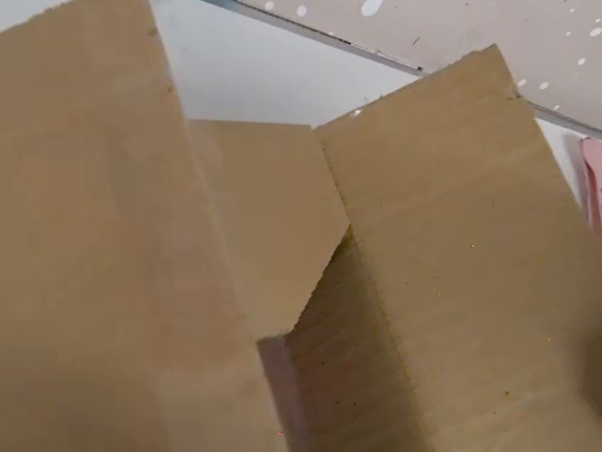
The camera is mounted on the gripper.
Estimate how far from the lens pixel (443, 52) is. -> 625 mm
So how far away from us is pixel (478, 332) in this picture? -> 185 mm
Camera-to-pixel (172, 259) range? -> 110 mm
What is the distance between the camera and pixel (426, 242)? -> 197 mm
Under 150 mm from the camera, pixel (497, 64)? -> No
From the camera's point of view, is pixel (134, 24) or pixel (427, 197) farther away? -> Pixel (427, 197)
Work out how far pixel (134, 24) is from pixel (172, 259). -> 49 mm
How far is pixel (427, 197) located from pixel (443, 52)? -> 459 mm
